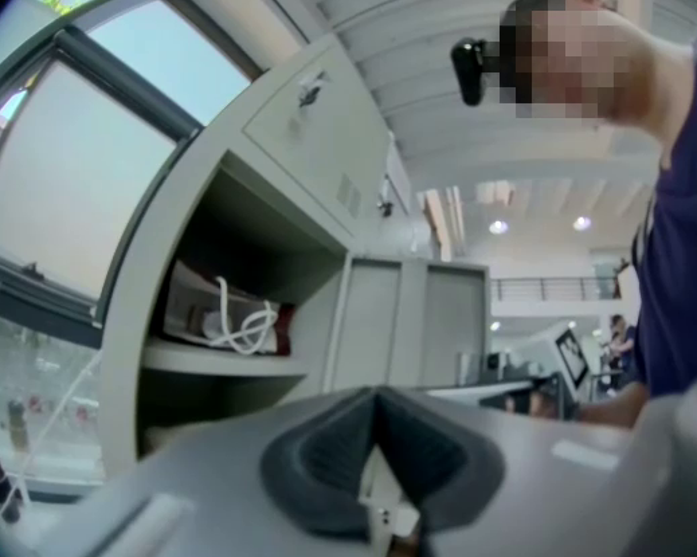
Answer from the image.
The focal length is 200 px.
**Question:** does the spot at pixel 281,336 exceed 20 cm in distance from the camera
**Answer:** Yep

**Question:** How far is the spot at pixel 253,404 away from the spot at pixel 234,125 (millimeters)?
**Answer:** 491 mm

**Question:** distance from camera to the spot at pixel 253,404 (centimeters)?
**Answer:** 38.4 cm

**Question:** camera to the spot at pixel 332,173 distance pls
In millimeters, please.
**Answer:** 322 mm

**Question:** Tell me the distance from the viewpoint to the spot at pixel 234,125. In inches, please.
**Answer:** 7.0 in

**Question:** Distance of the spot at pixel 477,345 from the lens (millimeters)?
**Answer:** 265 mm

